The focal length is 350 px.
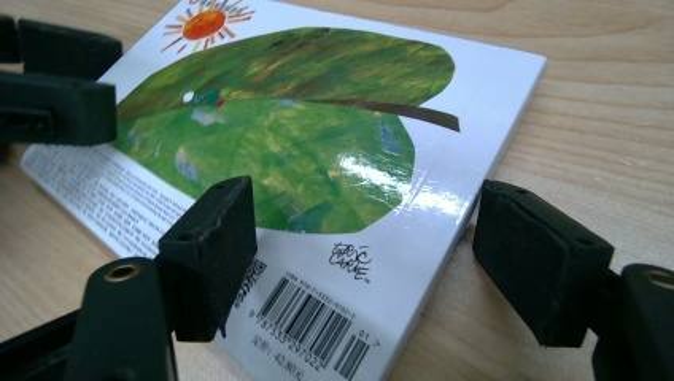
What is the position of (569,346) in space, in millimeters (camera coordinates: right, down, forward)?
(45, 30, 66)

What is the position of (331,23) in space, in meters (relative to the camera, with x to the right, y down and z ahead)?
(-0.002, -0.069, 0.143)

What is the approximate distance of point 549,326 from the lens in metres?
0.065

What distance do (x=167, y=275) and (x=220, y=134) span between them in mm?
69

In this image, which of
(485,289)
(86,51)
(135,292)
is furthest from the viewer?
(86,51)

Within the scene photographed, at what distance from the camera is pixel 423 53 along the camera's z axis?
116 mm

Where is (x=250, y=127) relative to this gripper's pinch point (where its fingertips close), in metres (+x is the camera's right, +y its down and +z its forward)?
(-0.039, -0.028, 0.008)

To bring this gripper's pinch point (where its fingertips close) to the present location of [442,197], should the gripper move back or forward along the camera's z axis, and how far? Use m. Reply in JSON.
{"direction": "back", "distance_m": 0.022}

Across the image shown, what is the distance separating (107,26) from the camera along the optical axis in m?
0.212

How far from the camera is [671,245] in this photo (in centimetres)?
9.4

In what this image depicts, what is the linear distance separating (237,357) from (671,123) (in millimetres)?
147

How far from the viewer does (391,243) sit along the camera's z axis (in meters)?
0.087

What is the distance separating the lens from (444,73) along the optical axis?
10.8 cm

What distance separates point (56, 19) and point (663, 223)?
1.095ft

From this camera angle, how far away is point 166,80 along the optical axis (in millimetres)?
155

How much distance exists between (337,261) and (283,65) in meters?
0.084

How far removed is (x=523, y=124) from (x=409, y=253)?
7.0 cm

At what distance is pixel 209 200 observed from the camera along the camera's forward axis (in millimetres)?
79

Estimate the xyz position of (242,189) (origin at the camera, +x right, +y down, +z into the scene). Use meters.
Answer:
(-0.023, 0.000, 0.085)

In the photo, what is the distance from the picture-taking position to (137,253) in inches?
4.20

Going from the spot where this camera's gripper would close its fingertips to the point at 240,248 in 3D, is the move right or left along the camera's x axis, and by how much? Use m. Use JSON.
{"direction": "left", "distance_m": 0.032}

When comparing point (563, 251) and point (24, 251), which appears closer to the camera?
point (563, 251)

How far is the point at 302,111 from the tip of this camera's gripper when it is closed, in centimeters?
3.9

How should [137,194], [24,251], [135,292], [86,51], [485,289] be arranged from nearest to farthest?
1. [135,292]
2. [485,289]
3. [137,194]
4. [24,251]
5. [86,51]

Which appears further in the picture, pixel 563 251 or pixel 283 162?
pixel 283 162

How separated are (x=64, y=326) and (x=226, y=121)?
8.3cm

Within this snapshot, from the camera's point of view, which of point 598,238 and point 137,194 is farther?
point 137,194
